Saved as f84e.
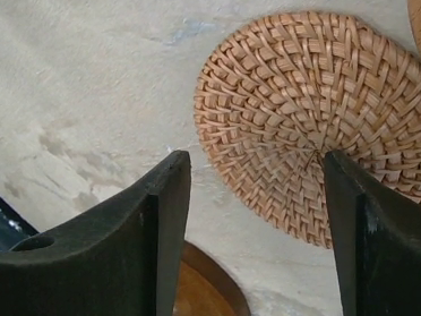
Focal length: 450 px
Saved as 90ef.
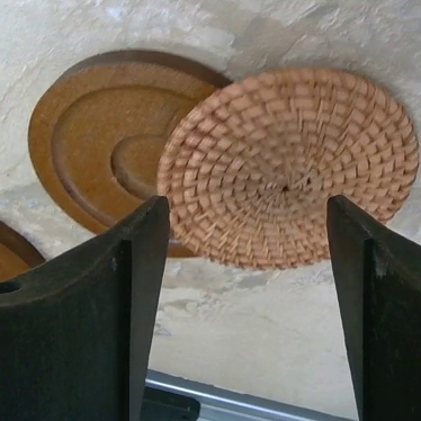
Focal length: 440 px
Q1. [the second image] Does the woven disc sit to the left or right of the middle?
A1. Right.

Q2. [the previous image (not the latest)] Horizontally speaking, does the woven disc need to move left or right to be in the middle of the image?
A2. Left.

